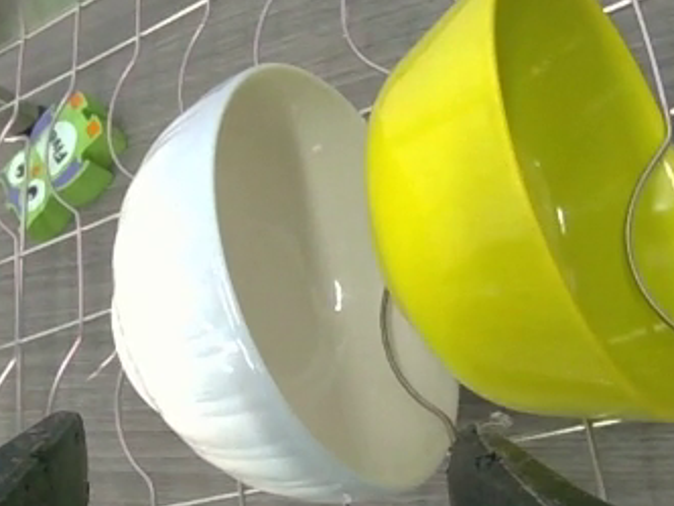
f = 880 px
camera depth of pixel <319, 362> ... 8.2 inches
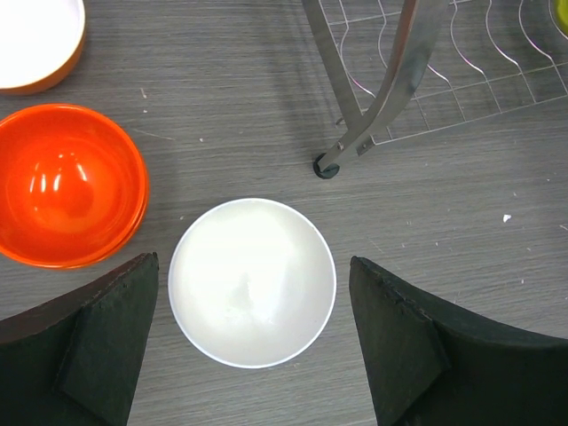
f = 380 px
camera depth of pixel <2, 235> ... 9.3 inches
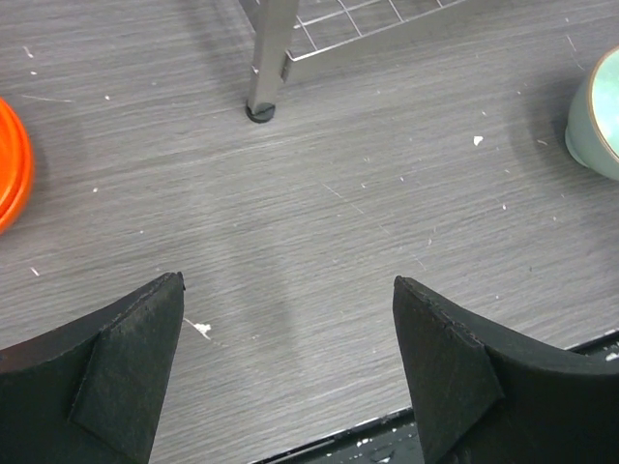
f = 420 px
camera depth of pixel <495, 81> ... 15.1 inches
